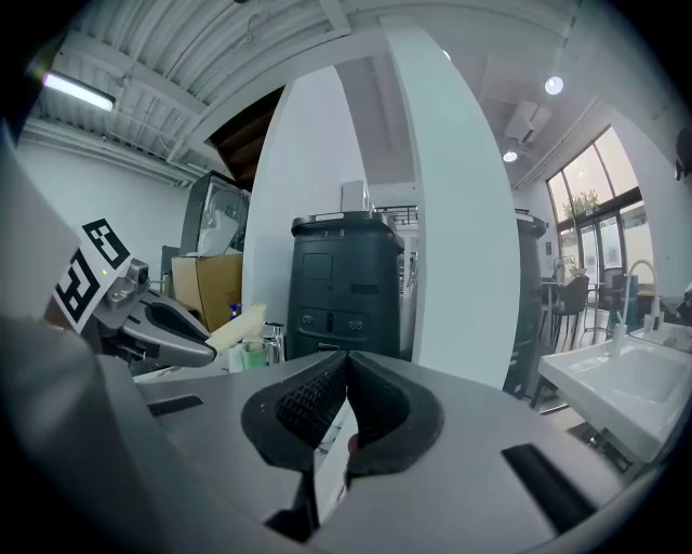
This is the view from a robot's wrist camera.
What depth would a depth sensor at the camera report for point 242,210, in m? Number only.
1.57
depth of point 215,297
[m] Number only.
0.69
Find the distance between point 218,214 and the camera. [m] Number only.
1.31
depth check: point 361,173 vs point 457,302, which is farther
point 361,173
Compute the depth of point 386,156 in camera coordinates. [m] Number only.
4.08
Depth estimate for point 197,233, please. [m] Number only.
1.14
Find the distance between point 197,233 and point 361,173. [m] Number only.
2.82
